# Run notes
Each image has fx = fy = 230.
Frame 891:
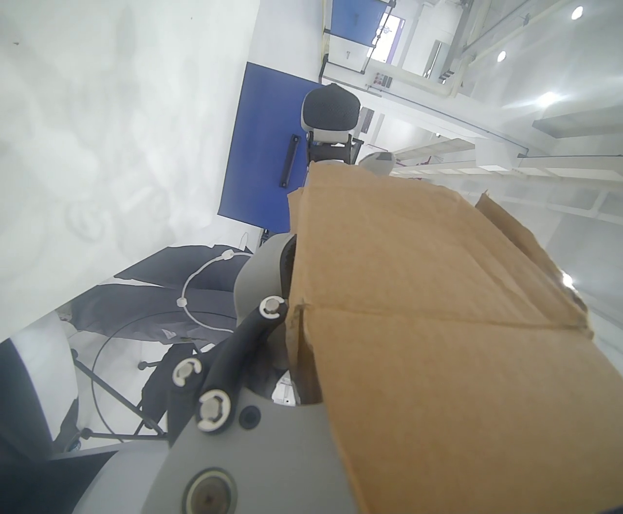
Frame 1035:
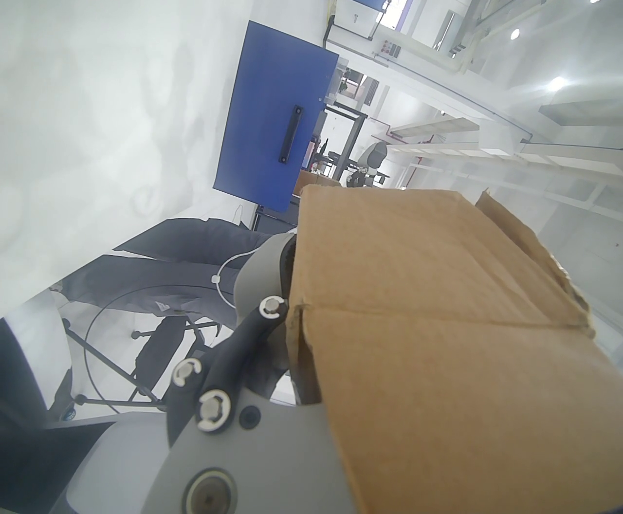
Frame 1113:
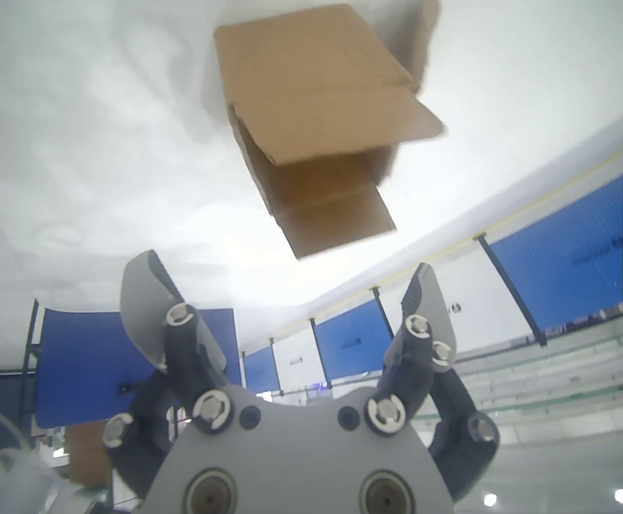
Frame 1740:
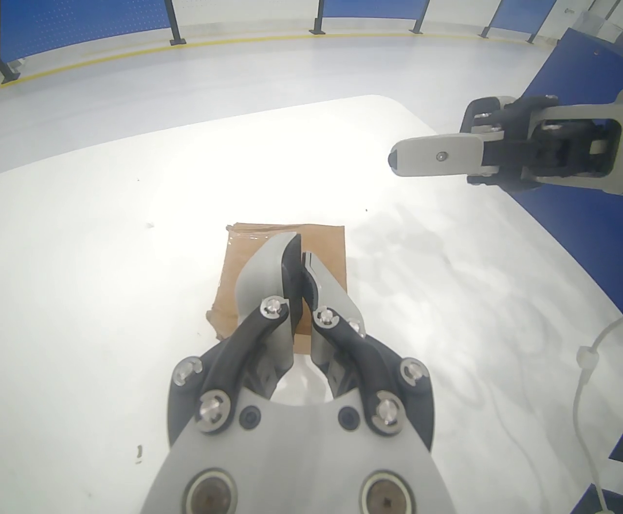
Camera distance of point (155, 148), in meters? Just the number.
0.326

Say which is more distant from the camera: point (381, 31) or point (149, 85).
point (381, 31)

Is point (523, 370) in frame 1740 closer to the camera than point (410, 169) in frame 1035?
Yes

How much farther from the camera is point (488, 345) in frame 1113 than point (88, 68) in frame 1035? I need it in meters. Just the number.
2.208

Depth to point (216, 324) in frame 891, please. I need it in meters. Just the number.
0.742

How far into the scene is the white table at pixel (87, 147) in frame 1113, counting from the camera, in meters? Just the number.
0.164

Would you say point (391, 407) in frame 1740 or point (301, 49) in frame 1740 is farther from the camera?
point (301, 49) in frame 1740

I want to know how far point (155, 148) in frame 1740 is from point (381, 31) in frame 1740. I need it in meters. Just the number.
3.771

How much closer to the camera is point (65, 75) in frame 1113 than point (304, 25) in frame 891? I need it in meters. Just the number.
2.958

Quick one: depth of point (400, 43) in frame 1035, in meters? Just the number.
4.383

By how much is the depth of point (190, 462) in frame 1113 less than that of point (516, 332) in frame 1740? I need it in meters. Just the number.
0.179

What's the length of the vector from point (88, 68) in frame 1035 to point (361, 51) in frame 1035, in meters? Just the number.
6.175

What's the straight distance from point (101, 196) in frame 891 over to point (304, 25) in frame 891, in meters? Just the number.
4.254

